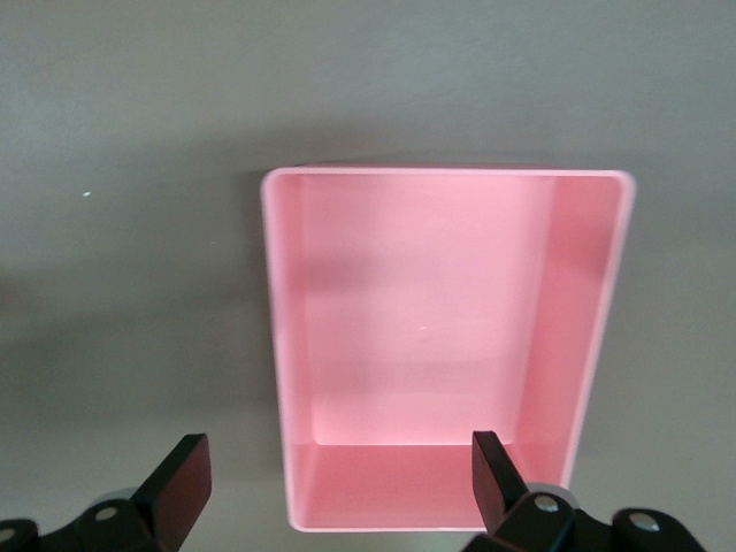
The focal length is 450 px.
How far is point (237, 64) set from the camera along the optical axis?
0.347 meters

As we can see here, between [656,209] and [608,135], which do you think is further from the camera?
[656,209]

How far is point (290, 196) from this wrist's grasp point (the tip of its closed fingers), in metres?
0.223

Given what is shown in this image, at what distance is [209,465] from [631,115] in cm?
39.7

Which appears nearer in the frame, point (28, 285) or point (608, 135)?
point (608, 135)

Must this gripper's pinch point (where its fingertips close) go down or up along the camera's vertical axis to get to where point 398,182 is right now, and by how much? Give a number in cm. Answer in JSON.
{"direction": "up", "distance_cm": 14.1}

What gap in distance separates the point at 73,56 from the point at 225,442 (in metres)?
0.386

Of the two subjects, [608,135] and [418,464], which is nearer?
[608,135]

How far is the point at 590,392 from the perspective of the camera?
46.7 cm

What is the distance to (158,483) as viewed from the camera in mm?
117

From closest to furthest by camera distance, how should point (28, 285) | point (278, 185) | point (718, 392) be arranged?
point (278, 185), point (28, 285), point (718, 392)

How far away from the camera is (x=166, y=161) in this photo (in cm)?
37.4

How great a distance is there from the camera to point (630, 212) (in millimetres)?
394

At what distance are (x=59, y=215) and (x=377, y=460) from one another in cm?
38.4

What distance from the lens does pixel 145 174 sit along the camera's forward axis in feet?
1.237

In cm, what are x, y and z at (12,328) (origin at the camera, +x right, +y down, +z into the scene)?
(-35.0, 4.9, 43.0)

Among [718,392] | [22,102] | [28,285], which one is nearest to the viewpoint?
[22,102]

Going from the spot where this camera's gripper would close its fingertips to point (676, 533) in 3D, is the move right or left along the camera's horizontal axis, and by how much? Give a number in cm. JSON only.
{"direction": "right", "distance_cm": 7.5}

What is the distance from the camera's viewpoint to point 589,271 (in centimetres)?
33.7

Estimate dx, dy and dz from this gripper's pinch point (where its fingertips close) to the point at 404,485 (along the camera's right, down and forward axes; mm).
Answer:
(44, 148, 278)

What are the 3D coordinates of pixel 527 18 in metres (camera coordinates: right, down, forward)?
(0.120, -0.198, 0.338)

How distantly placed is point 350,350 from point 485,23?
30.6 centimetres

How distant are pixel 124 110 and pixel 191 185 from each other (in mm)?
76

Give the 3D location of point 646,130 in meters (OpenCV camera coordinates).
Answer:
(0.231, -0.123, 0.369)

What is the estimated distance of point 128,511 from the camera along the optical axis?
0.105 meters

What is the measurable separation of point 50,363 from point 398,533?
0.432m

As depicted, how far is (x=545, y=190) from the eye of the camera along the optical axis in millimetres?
385
